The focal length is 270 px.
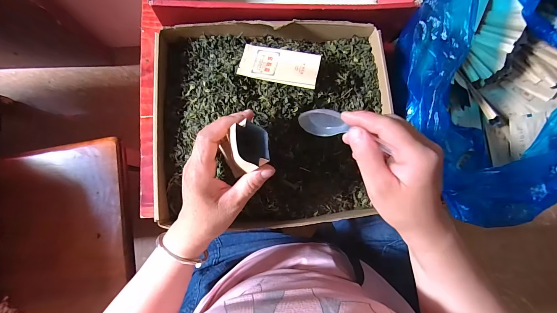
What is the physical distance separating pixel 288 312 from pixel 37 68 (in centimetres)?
138.8

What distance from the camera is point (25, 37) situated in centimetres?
98.5

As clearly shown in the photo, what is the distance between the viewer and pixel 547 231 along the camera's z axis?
107.3 centimetres

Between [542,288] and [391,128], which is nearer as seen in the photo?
[391,128]

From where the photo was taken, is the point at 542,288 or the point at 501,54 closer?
the point at 501,54

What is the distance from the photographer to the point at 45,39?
1.019 m

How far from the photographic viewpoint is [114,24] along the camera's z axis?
96.9cm

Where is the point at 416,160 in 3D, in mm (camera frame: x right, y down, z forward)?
(115, 3, 221)

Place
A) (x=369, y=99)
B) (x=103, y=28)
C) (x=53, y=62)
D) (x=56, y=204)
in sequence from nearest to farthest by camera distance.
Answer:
(x=369, y=99) < (x=56, y=204) < (x=103, y=28) < (x=53, y=62)

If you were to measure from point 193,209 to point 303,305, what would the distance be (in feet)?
0.487

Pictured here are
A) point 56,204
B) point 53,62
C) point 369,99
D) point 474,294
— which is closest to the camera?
point 474,294

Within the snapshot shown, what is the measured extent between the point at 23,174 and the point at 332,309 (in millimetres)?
691

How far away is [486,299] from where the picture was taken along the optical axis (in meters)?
0.265

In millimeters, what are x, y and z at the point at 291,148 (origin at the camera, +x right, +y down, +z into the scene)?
(20, -12, 409)

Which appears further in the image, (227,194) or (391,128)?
(227,194)

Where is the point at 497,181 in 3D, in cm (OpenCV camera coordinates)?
(29.0, 3.3, 35.3)

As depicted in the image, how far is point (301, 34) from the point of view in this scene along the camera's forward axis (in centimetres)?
42.3

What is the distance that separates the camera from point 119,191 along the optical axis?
1.821 ft

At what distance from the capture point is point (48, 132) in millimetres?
1263

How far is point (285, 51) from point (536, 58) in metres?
0.416

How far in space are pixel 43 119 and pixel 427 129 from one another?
5.045 feet

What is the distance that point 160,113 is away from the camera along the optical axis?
359 mm

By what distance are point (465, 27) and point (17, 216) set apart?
88.5 centimetres
